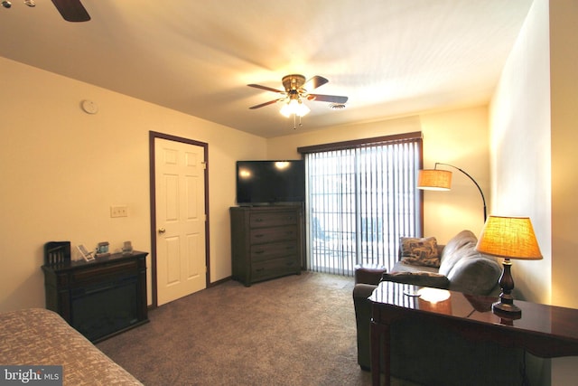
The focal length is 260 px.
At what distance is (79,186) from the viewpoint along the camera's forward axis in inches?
101

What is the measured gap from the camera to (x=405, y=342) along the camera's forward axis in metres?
1.75

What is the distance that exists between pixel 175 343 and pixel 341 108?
3.29 m

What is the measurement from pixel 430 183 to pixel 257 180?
104 inches

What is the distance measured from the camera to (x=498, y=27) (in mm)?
1806

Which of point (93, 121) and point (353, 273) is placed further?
point (353, 273)

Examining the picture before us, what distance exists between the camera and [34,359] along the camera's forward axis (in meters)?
1.03

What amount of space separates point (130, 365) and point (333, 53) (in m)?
3.05

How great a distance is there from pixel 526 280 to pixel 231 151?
394cm

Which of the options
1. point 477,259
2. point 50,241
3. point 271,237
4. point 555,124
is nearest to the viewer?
point 555,124

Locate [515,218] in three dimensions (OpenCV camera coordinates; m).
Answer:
(1.21, 0.14, 1.36)

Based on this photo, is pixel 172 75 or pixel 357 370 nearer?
pixel 357 370

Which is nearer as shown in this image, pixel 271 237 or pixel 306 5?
pixel 306 5

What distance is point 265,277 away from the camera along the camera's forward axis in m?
4.07

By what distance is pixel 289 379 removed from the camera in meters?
1.89

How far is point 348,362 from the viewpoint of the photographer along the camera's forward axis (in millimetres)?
2064

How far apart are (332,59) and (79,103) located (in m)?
2.53

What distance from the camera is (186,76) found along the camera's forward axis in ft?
8.12

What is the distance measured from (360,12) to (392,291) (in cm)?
184

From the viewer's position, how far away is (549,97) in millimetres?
1405

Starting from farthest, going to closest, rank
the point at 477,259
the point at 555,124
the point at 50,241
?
the point at 50,241 > the point at 477,259 > the point at 555,124

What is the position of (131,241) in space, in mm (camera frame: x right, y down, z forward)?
(-1830, 566, 2963)

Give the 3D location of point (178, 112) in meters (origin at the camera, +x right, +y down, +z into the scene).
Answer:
(-1.53, -1.11, 3.52)
